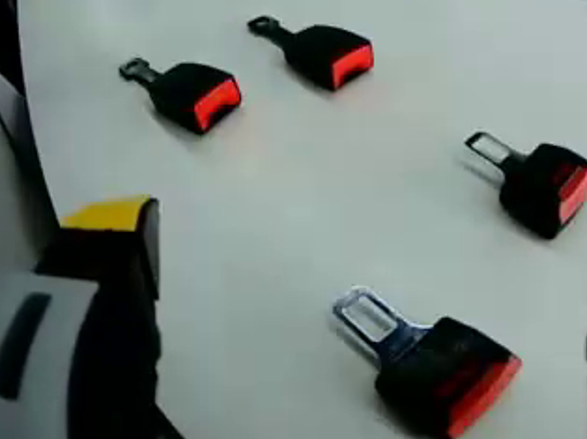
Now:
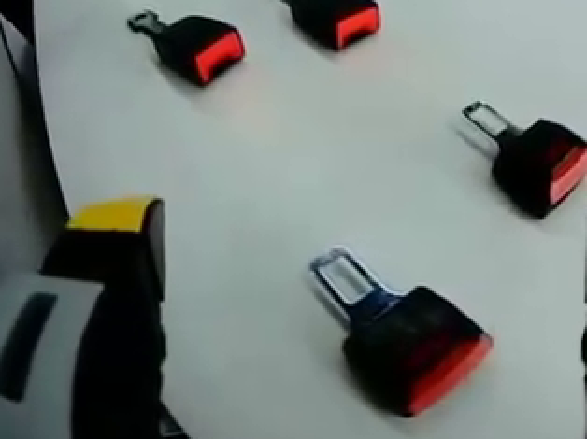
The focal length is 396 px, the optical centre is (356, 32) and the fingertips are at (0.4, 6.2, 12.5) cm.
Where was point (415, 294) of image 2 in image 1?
[441, 325]
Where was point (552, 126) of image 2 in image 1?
[554, 148]
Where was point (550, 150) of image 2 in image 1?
[555, 172]
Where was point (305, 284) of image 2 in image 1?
[329, 326]
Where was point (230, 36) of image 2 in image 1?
[226, 83]
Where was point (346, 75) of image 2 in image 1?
[344, 114]
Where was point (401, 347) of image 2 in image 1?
[433, 377]
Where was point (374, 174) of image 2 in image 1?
[383, 212]
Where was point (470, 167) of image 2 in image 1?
[477, 196]
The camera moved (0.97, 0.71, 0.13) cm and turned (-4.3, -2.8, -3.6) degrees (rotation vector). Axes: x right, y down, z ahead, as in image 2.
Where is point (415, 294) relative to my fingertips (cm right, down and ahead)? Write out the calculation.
In image 1: (441, 325)
Lens distortion: too large to triangulate
Estimated depth ~ 13.7 cm
Right of the camera ~ 2.4 cm
Down from the camera ~ 10.9 cm
Offset = (right, down, depth) - fingertips = (2.4, 10.9, 13.7) - (0.4, 6.2, 12.5) = (2.0, 4.7, 1.2) cm
Between the fingers? no
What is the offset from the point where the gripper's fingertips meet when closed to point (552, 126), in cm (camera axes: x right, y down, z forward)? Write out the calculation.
In image 1: (554, 148)
Lens distortion: too large to triangulate
Estimated depth ~ 21.0 cm
Right of the camera ~ 11.6 cm
Down from the camera ~ 5.6 cm
Offset = (right, down, depth) - fingertips = (11.6, 5.6, 21.0) - (0.4, 6.2, 12.5) = (11.2, -0.6, 8.5) cm
Between the fingers? no
